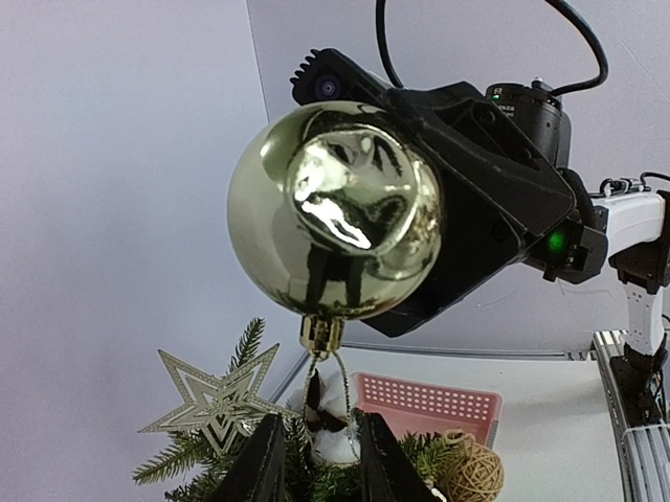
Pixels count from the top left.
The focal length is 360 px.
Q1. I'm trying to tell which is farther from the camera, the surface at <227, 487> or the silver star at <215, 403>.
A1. the silver star at <215, 403>

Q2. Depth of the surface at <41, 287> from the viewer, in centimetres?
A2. 33.8 centimetres

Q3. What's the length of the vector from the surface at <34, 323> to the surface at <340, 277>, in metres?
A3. 0.443 metres

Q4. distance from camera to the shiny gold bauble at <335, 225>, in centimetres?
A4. 6.9 centimetres

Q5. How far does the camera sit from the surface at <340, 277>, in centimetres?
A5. 7.4 centimetres

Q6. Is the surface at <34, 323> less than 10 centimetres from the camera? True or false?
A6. false

